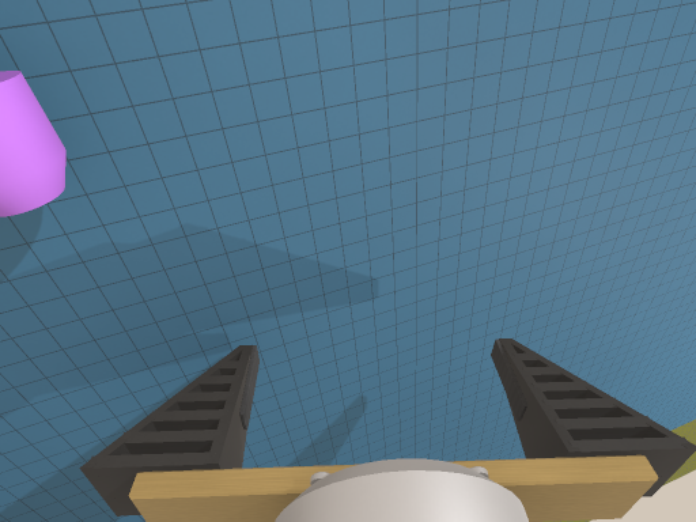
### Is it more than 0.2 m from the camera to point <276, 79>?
No

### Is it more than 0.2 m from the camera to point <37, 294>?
No

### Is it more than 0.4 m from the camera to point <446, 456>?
No

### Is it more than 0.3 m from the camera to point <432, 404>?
No

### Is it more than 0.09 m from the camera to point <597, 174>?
Yes

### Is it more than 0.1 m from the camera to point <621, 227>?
Yes

